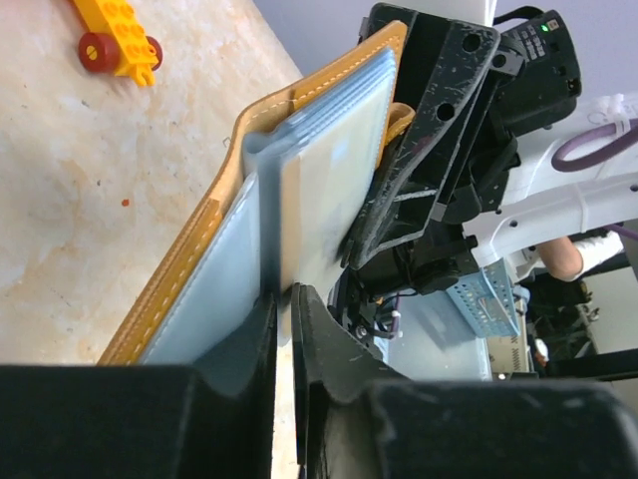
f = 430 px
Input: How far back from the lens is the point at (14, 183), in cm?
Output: 22.9
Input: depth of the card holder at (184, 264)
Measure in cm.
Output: 9.3
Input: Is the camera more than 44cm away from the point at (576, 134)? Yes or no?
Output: No.
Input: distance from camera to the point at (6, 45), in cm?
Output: 25.1
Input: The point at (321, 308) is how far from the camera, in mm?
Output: 120
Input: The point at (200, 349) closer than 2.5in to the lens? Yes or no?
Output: No.
